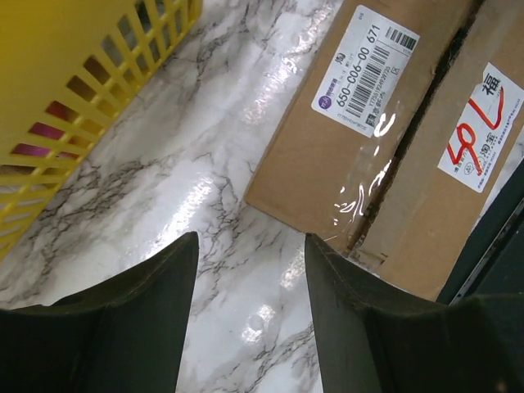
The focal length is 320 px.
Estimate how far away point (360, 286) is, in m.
0.084
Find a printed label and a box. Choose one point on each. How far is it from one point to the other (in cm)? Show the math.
Printed label: pixel (375, 49), depth ~ 20.5 cm
Box: pixel (317, 180), depth ~ 20.3 cm
Difference in the image plane ~ 9.3 cm
Depth difference = 20.5 - 20.3 = 0.2 cm
Total distance = sqrt(difference in the image plane**2 + depth difference**2) = sqrt(9.3**2 + 0.2**2) = 9.3 cm
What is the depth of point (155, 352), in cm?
9.1
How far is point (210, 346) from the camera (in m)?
0.295
